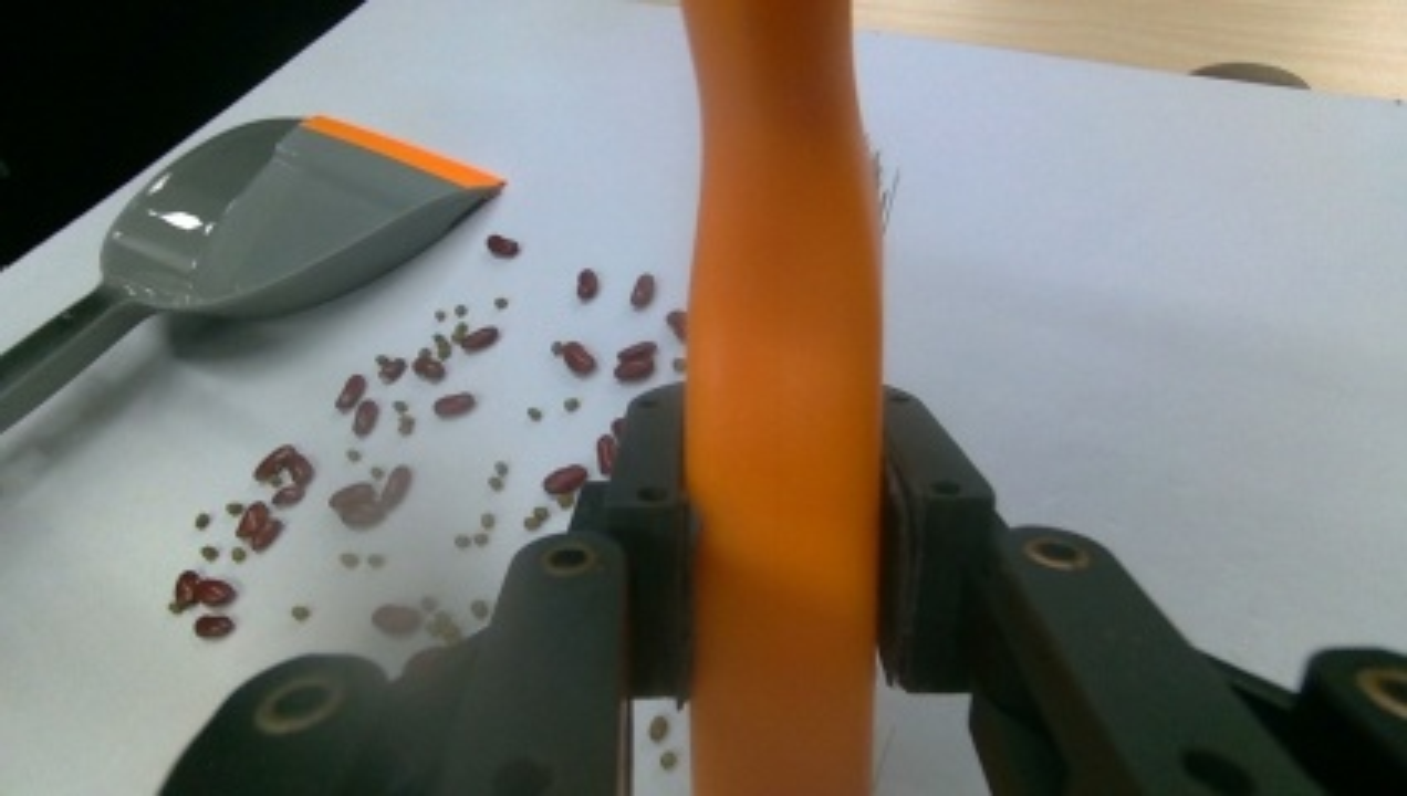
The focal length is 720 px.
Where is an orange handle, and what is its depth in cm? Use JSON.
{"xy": [784, 290], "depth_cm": 7.9}
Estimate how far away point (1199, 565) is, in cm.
18.0
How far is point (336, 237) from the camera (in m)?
0.355
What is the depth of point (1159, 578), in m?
0.181
